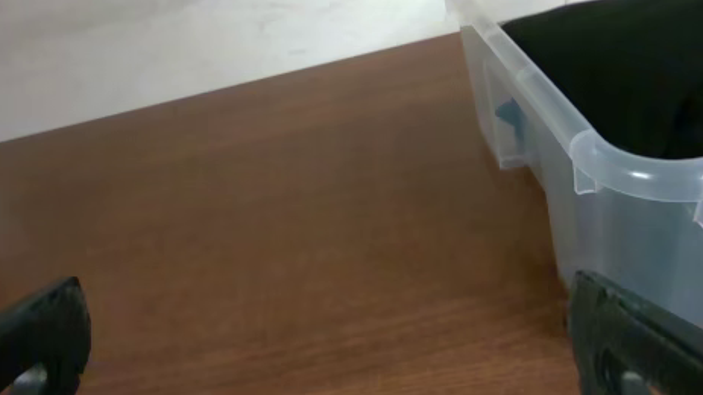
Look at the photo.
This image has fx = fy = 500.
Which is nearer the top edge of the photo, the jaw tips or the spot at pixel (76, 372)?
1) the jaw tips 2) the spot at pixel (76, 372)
1) the jaw tips
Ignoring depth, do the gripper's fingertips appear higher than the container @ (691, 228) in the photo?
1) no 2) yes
1) no
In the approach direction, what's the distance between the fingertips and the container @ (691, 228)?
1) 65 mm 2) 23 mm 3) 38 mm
1) 65 mm
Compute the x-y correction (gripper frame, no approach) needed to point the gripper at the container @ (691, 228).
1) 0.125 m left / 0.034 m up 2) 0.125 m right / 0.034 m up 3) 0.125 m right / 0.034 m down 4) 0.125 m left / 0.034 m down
3) 0.125 m right / 0.034 m down
